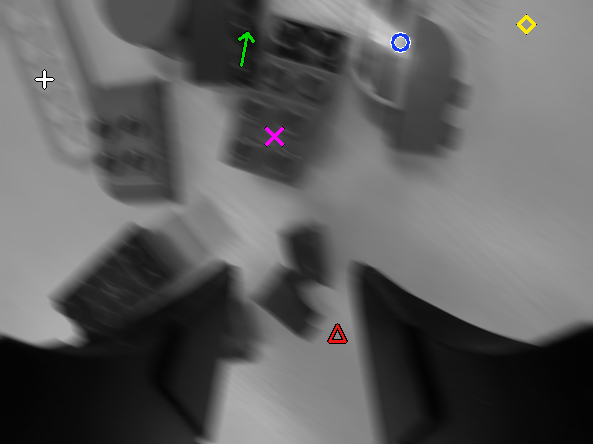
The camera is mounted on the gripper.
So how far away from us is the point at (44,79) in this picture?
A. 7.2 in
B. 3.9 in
A
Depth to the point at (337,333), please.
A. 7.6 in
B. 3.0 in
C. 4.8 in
A
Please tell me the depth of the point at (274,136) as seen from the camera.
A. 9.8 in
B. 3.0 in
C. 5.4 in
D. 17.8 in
C
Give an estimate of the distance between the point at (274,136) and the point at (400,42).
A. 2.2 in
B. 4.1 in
A
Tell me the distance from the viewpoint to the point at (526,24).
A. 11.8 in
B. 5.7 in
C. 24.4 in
B
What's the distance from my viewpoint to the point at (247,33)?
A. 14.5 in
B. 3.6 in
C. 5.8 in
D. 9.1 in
C
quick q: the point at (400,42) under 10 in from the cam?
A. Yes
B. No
A
